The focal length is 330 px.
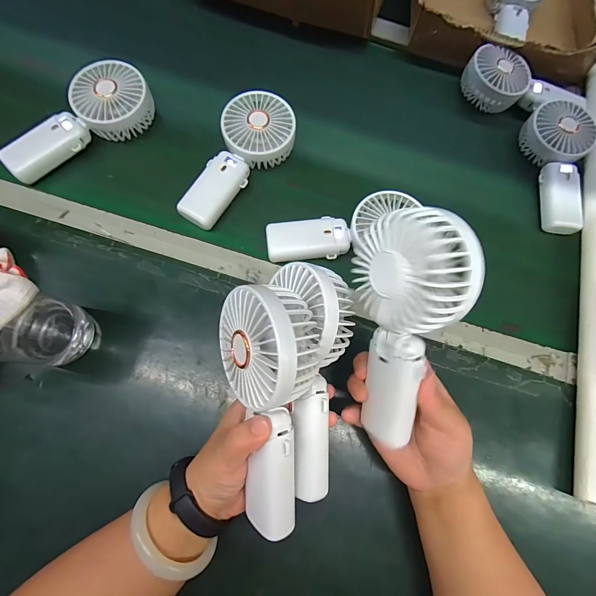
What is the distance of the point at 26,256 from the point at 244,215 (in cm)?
24.5

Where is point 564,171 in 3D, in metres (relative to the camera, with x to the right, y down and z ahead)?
(0.348, -0.165, 0.430)

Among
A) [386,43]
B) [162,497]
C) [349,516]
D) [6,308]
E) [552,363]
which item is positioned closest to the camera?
[6,308]

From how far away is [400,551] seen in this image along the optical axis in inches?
12.41

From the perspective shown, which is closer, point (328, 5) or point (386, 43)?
point (328, 5)

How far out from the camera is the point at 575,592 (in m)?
0.31

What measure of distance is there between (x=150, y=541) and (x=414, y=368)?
0.774 feet

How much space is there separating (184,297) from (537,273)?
0.43m

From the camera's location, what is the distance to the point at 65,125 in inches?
15.34

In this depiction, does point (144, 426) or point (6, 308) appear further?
point (144, 426)

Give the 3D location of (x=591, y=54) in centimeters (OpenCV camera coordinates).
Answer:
(40.7, -33.8, 46.0)

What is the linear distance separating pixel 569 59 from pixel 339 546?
0.68m

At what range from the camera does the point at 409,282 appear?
214mm

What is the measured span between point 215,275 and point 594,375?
0.43m

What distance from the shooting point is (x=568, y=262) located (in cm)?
41.4

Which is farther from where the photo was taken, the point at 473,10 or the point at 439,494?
the point at 473,10

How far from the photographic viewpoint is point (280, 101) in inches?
16.04

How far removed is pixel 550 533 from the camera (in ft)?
1.07

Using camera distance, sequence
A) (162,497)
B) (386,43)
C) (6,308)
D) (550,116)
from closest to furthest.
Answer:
(6,308) < (162,497) < (550,116) < (386,43)

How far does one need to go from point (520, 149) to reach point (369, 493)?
0.49m

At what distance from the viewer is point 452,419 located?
253mm

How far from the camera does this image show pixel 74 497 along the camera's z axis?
0.997ft

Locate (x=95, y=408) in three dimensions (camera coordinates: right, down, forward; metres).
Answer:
(-0.203, 0.111, 0.334)
